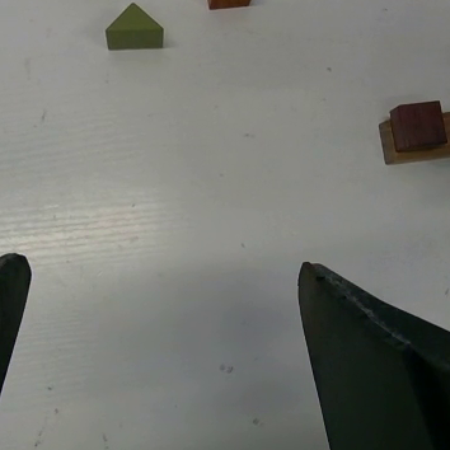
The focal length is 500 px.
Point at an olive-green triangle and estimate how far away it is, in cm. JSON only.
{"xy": [134, 31], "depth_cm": 32.6}
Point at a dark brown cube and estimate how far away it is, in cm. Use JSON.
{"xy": [418, 130], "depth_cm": 32.8}
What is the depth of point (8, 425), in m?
0.324
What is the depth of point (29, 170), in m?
0.340
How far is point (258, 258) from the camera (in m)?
0.344
